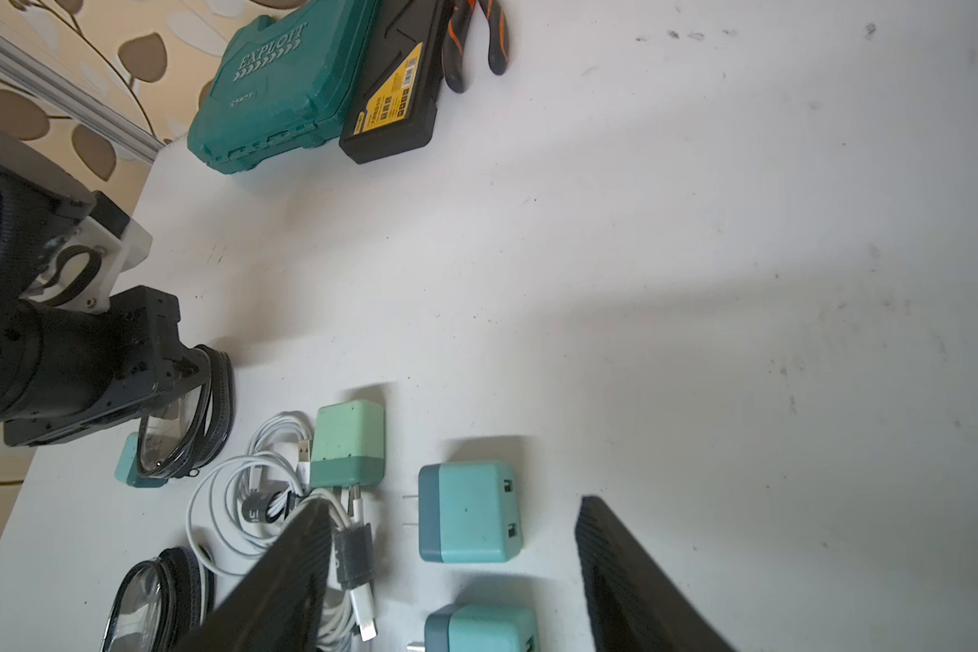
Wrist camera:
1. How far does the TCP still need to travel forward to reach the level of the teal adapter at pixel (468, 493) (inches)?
2.5
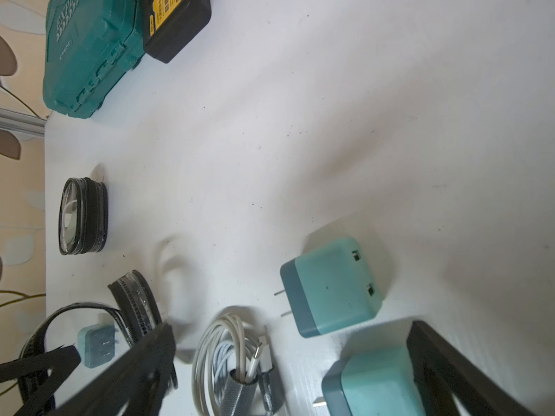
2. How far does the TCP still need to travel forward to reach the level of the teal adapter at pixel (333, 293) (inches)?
1.1
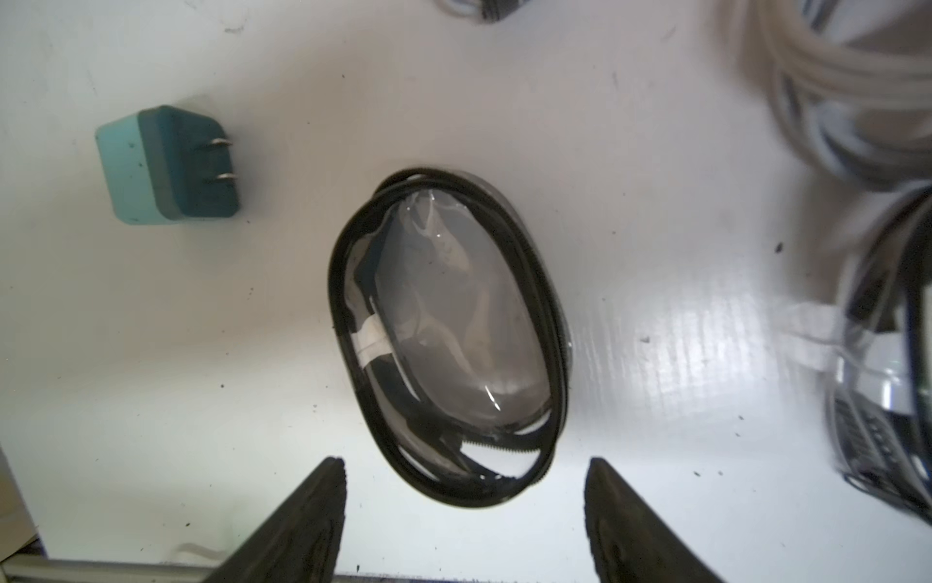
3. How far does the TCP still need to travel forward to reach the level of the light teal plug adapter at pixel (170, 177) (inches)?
2.8
